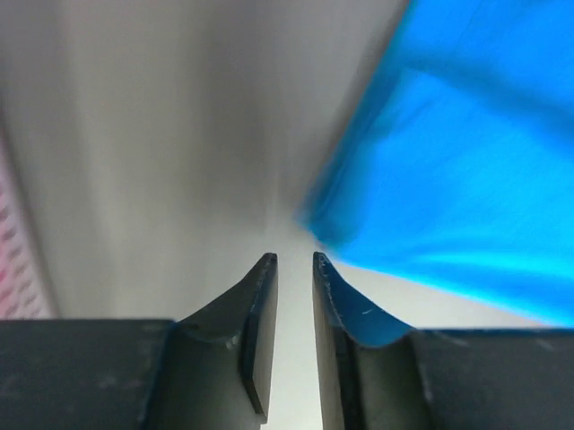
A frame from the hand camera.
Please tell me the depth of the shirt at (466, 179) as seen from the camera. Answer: about 5.4 in
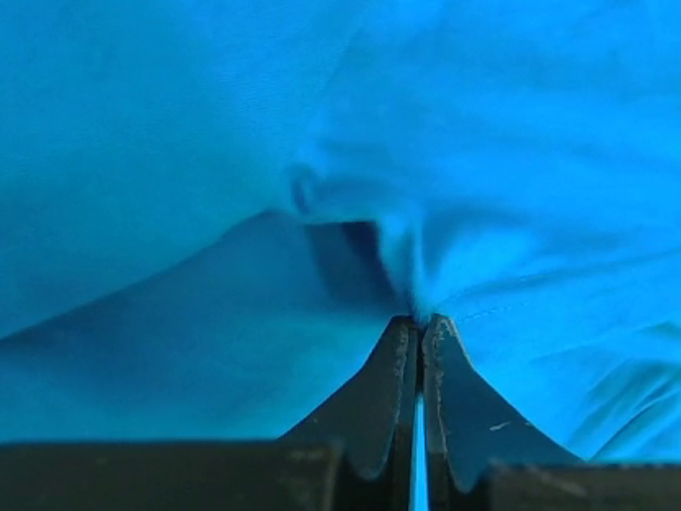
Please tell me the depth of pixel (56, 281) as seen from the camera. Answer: about 4.4 in
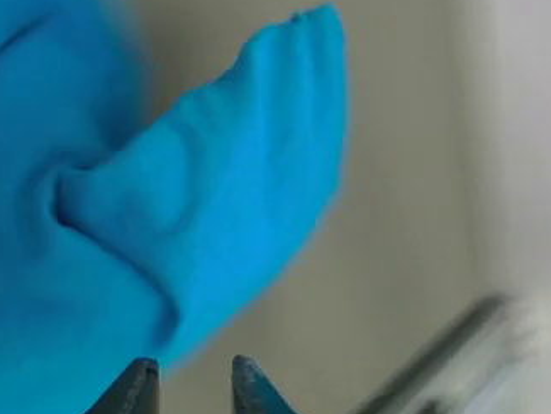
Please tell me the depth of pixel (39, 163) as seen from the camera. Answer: about 10.0 in
